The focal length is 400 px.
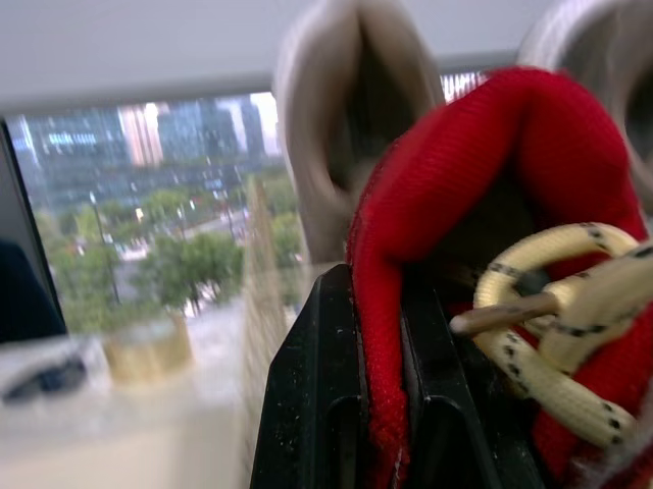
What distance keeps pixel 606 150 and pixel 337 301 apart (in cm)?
4.9

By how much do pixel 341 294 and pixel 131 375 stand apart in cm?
44.5

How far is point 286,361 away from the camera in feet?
0.202

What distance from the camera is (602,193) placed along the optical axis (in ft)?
0.211

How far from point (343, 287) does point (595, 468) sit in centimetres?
4.6

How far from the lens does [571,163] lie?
6.3 cm

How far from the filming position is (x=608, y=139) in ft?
0.202

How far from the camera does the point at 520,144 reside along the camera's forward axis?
6.6cm

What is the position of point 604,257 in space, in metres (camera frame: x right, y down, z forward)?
(0.042, 0.002, 0.061)

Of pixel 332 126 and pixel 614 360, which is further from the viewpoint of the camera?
pixel 332 126

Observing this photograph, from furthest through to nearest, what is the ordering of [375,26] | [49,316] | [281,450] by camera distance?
[49,316] → [375,26] → [281,450]

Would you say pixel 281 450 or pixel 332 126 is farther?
pixel 332 126

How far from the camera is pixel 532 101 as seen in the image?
6.2cm

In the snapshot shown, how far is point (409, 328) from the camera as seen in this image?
64 mm

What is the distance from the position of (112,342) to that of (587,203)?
0.507 m

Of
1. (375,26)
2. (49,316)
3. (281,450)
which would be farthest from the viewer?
(49,316)

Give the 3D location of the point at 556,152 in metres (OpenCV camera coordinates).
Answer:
(0.036, -0.015, 0.063)

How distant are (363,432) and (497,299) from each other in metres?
0.028

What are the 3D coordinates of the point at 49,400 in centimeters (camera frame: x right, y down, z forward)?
(-29.2, 16.5, 41.9)

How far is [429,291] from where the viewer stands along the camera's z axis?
0.236 feet

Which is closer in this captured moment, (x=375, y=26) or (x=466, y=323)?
(x=466, y=323)

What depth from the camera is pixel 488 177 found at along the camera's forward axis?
6.4cm
